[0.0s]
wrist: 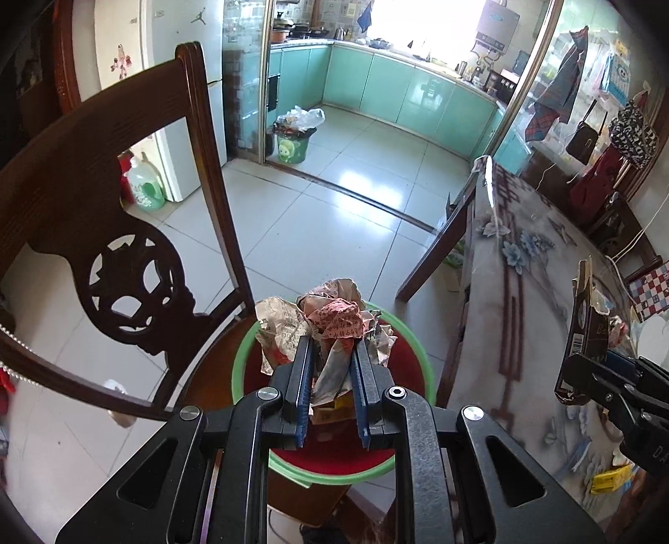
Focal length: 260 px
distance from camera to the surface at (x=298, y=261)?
Close to 118.5 centimetres.
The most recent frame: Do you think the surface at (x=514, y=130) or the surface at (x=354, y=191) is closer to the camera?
Looks like the surface at (x=514, y=130).
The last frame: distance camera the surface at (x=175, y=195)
122.3 centimetres from the camera.
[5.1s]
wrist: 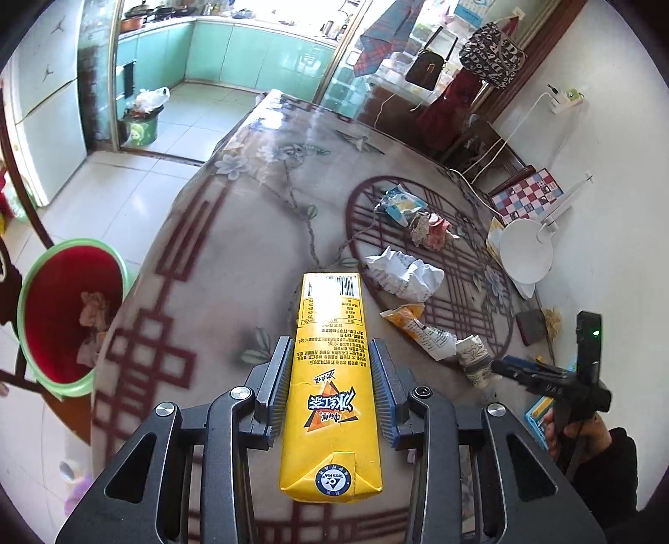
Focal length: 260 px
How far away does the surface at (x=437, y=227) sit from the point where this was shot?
40.4 centimetres or so.
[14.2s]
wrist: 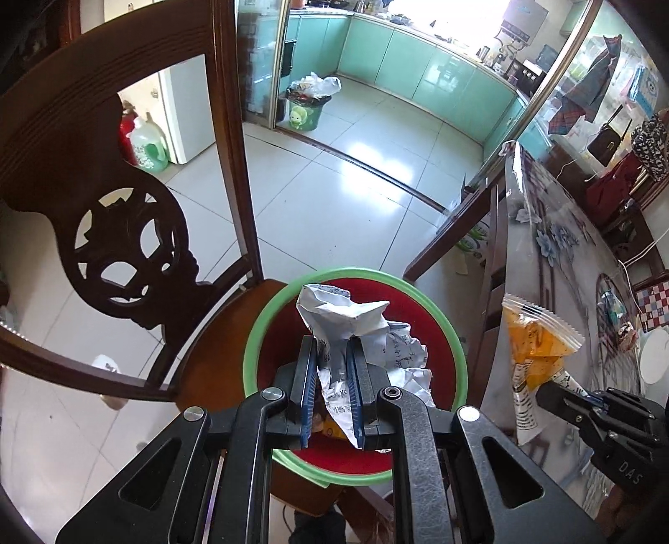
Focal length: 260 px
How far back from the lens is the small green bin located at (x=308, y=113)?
Estimated at 135.2 centimetres.
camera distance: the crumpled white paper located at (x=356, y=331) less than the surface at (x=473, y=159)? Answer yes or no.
yes
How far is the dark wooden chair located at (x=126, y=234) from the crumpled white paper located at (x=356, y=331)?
Roughly 26.1 centimetres.
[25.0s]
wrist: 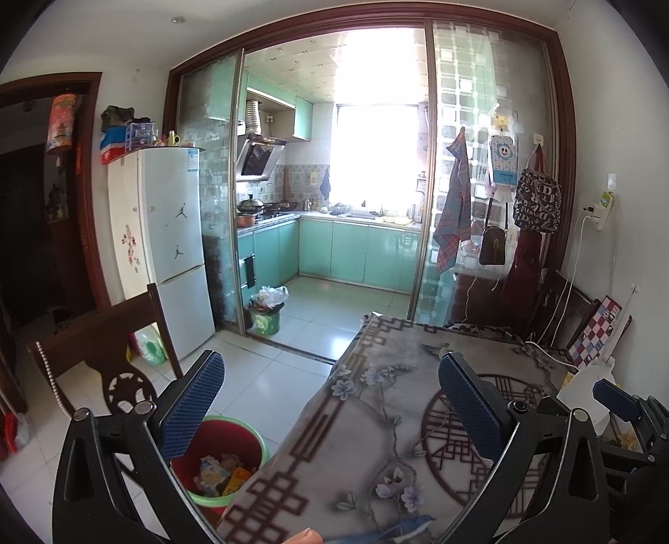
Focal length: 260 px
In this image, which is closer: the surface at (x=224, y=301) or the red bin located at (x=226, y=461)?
The red bin located at (x=226, y=461) is nearer.
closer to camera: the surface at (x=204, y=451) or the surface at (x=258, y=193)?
The surface at (x=204, y=451) sits closer.
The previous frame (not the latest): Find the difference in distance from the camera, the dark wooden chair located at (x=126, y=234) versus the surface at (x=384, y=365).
Roughly 8.3 centimetres farther from the camera.
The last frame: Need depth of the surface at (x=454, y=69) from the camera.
Around 87.3 centimetres.
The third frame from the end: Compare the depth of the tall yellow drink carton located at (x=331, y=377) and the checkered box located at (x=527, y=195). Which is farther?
The farther one is the checkered box.
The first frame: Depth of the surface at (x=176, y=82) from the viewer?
19.3 centimetres or so.
